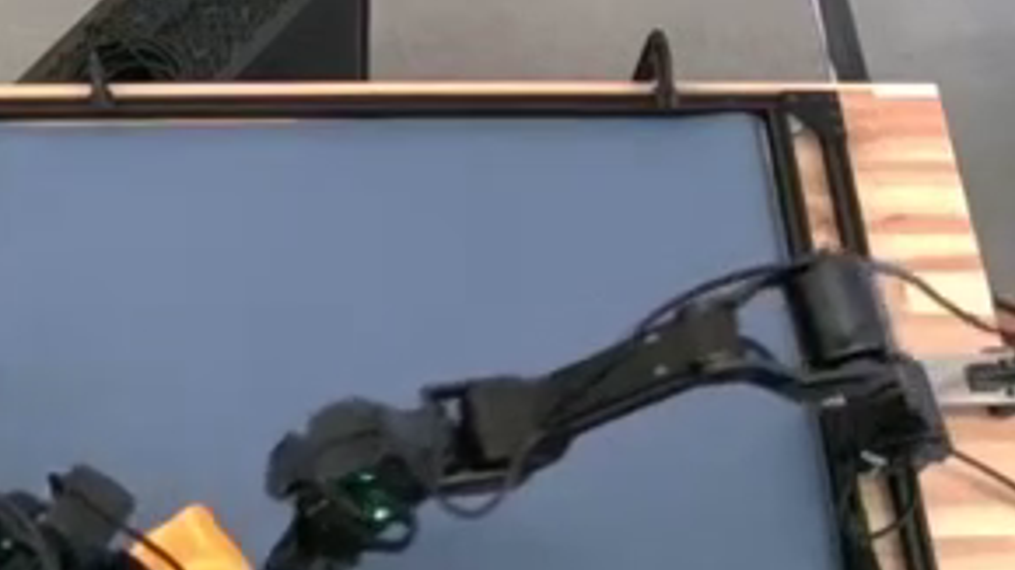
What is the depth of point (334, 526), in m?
0.88
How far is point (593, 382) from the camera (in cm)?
76.4
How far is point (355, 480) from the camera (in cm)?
86.5
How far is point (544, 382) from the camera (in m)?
0.80
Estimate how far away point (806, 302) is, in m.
0.71
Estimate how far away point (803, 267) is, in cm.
72.8
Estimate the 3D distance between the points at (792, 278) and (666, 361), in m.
0.10
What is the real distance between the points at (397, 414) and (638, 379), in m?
0.17
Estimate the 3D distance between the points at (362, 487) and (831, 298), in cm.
36.5
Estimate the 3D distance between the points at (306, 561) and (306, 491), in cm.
5.5
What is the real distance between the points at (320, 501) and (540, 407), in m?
0.18
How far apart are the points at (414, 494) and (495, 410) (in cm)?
9.9
